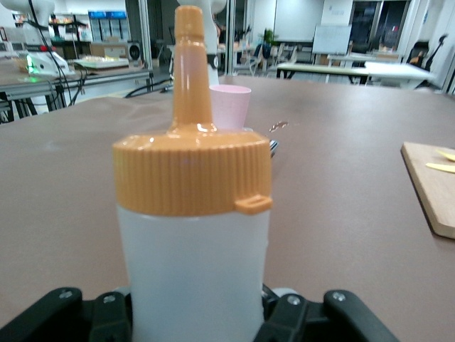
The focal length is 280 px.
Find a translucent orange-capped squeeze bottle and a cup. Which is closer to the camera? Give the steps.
Translucent orange-capped squeeze bottle: at (193, 184), depth ~ 7.3 cm
Cup: at (229, 99), depth ~ 46.8 cm
Depths: 7.3 < 46.8
Closer to the camera: translucent orange-capped squeeze bottle
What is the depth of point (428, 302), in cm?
24.0
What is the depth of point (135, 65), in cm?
204.8
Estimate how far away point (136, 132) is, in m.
0.63
